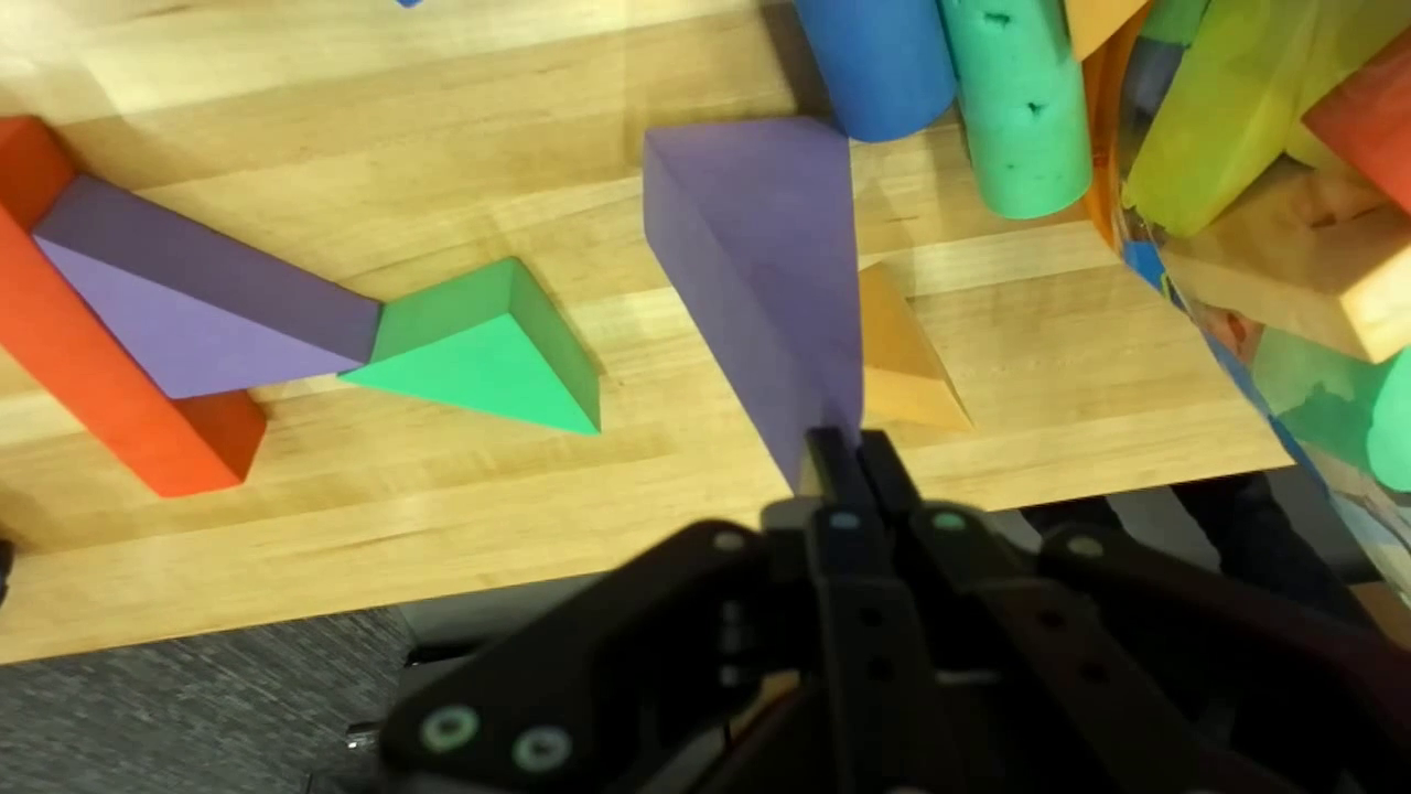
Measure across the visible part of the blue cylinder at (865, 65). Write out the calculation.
True size ≈ 3.8 cm
Opposite edges: (821, 76), (947, 45)
Apparent size = √((947 − 821)² + (76 − 45)²) = 130 px
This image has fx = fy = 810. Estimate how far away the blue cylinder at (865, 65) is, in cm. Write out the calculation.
Distance from the camera = focal length × true size / apparent size = 810 × 3.8 / 130 = 23.7 cm
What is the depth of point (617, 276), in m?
0.323
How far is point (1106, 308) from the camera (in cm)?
36.7
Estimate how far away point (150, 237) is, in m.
0.270
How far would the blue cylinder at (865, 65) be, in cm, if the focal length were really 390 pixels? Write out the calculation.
Distance from the camera = focal length × true size / apparent size = 390 × 3.8 / 130 = 11.4 cm
